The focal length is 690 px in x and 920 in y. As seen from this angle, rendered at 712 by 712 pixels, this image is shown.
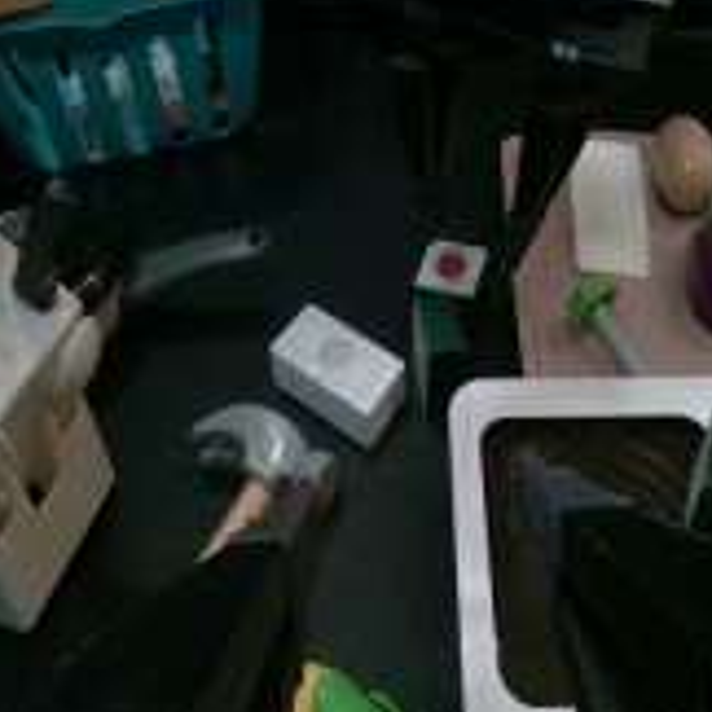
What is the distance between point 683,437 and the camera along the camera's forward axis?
0.331 metres

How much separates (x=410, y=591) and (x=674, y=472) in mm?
135

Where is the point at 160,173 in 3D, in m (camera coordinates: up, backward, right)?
(0.107, -0.557, -0.152)

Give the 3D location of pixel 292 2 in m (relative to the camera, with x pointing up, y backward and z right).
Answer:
(0.263, -0.698, -0.062)

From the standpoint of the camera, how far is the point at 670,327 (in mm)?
431

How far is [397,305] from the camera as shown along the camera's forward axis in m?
0.458

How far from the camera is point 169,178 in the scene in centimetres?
55.4

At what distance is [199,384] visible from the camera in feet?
1.400

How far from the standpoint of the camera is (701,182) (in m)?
0.479

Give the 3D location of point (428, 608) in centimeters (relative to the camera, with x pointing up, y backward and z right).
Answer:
(-9.3, -33.2, 3.6)

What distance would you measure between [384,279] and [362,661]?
0.702 feet

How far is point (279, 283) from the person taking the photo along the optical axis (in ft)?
1.565

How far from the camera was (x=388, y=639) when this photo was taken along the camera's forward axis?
0.324 meters

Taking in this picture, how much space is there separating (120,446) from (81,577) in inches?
2.58

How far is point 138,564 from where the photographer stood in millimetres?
359
